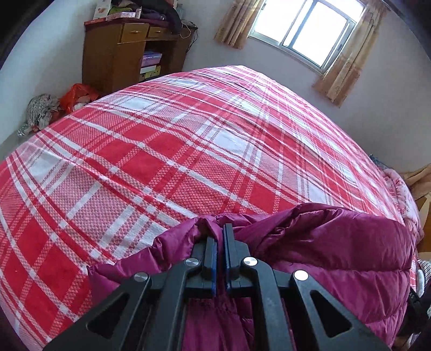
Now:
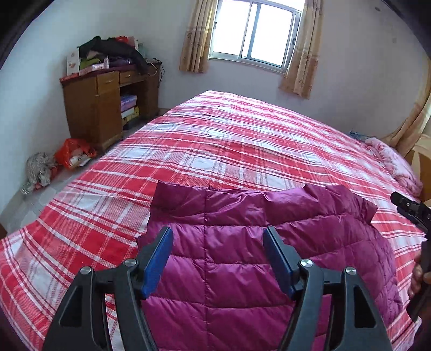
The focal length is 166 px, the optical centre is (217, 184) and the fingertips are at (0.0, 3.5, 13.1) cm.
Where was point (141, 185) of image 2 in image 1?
[124, 154]
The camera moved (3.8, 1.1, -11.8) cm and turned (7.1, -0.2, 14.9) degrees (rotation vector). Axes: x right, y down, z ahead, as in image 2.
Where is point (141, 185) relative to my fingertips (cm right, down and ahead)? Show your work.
In image 1: (124, 154)
Lens distortion: noticeable, but triangulation still works here
With the camera's turn undone = (124, 154) rotated by (-7.1, 0.2, -14.9) degrees = (123, 199)
Parallax in x = 123 - 141 = -18 px
Pixels from centre = 123 - 217 = -94 px
Depth = (focal length * move right - pixels from centre * move ahead) / parallax = (166 * 3.8 - (-94) * (-11.8)) / (-18) = (630.8 - 1109.2) / (-18) = -478.4 / (-18) = 26.6 cm
Right of the camera: about -13.3 cm
Down from the camera: about 0.2 cm
Offset = (right, down, depth) - fingertips = (-13.3, 0.2, 26.6) - (0.0, 3.5, 13.1) = (-13.3, -3.3, 13.5) cm
Between the fingers? no
